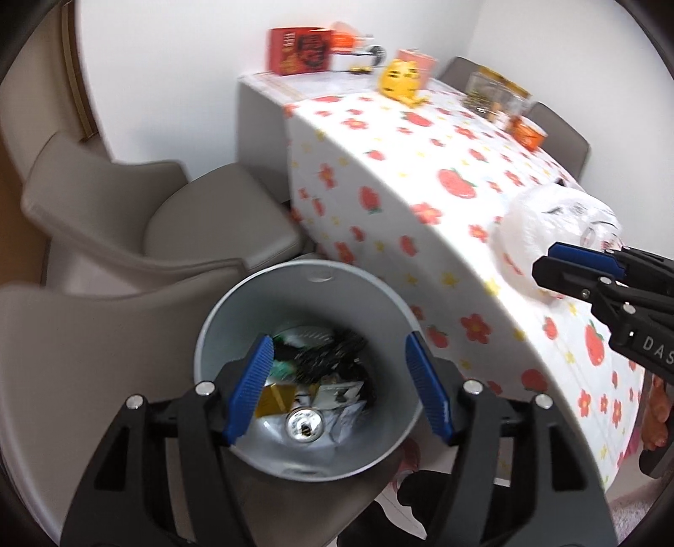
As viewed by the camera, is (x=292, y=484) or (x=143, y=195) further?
(x=143, y=195)

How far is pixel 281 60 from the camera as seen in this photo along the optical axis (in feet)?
1.886

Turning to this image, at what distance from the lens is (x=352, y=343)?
17.83 inches

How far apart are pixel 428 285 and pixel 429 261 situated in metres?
0.048

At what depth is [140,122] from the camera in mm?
520

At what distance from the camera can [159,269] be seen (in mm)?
392

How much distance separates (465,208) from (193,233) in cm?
66.3

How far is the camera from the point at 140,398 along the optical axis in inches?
2.45

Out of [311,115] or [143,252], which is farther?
[143,252]

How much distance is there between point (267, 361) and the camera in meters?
0.112

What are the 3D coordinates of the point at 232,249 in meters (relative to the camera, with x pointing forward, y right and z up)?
(0.626, -0.271, 0.060)

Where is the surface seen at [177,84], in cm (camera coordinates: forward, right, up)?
(51.1, -48.6, 57.0)

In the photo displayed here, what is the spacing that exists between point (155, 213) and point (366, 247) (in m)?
0.677

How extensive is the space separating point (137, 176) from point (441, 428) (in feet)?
2.824

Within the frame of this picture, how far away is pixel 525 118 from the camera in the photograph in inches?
22.33

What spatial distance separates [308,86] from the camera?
0.575m

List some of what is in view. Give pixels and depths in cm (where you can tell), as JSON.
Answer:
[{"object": "red box", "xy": [301, 51]}, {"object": "table", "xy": [379, 177], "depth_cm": 37.4}, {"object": "crumpled white plastic bag", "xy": [544, 227], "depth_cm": 23.7}, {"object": "grey metal bin", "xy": [219, 337], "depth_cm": 26.0}]
